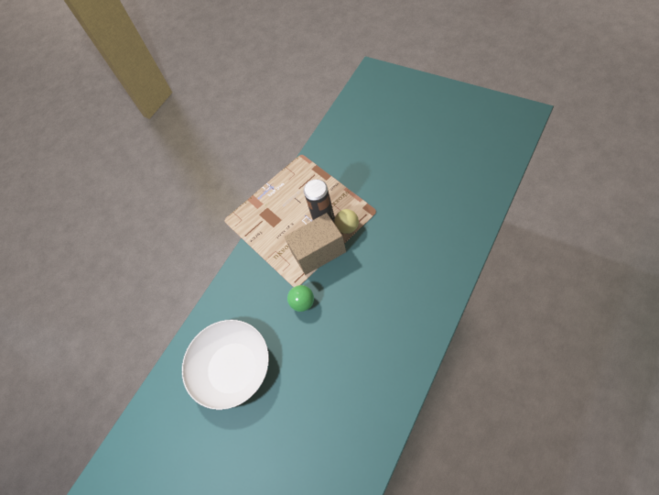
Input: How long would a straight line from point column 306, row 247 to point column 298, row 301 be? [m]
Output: about 0.116 m
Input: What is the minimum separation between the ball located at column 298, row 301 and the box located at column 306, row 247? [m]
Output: about 0.036 m
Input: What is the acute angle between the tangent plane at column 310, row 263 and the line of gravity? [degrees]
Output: about 0 deg
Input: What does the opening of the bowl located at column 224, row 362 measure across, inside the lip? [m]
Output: about 0.176 m
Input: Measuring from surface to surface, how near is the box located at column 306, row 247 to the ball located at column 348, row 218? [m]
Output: about 0.008 m
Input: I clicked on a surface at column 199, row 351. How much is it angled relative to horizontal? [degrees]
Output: about 49 deg
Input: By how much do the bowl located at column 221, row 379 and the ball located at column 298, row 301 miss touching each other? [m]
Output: about 0.086 m
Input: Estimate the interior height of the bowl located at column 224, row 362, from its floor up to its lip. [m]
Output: about 0.045 m
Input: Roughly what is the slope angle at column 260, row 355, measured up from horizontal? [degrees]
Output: about 43 deg
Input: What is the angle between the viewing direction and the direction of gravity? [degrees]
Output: about 29 deg
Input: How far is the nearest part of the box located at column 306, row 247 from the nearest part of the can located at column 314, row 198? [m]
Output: about 0.006 m
